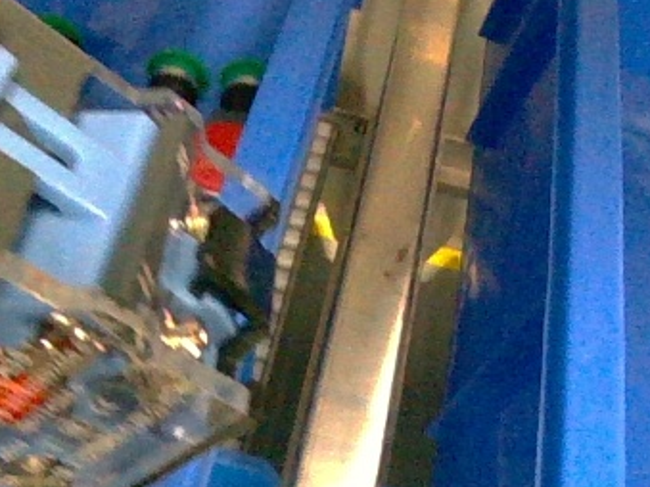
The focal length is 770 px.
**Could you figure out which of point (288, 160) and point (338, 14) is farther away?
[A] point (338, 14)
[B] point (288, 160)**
A

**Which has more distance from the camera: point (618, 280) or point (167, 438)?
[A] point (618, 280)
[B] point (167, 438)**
A

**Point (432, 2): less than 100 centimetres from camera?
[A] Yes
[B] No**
A

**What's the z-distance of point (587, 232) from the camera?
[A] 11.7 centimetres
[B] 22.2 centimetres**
B

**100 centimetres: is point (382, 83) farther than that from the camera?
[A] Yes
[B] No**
B

